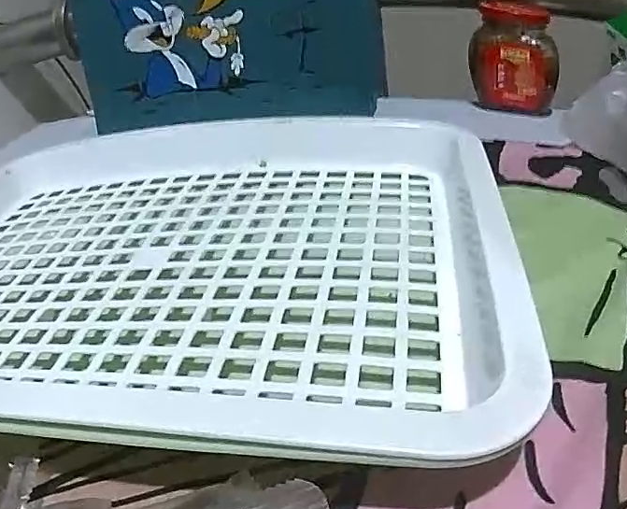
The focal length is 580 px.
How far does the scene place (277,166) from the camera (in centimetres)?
35.6

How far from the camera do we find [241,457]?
172 millimetres

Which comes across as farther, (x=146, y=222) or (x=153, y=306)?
(x=146, y=222)

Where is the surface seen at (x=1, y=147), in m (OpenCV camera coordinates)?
(-0.361, -0.148, 0.610)

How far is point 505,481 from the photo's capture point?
0.519 feet

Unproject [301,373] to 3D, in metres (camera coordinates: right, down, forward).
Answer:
(-0.004, 0.040, 0.190)

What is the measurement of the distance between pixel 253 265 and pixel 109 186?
0.165 metres

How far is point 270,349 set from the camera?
0.659 feet

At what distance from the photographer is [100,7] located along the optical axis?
46.8 cm

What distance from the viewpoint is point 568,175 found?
0.356 m

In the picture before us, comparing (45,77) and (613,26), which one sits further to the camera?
(45,77)

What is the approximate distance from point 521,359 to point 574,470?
4.3 centimetres

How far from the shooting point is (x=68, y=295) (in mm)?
253

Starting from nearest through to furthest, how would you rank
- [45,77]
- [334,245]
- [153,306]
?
[153,306] < [334,245] < [45,77]

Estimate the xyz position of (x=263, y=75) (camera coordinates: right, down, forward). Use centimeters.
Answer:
(-4.0, -15.9, 48.5)

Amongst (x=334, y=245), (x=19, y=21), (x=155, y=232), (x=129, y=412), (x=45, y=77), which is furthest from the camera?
(x=45, y=77)

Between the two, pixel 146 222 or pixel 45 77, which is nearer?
pixel 146 222

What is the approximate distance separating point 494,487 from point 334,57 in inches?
15.42

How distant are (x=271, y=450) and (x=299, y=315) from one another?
8.9cm

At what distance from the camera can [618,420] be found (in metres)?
0.174

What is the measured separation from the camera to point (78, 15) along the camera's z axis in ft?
1.536

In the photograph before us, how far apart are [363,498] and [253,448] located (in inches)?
1.74

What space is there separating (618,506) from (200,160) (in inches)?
12.04
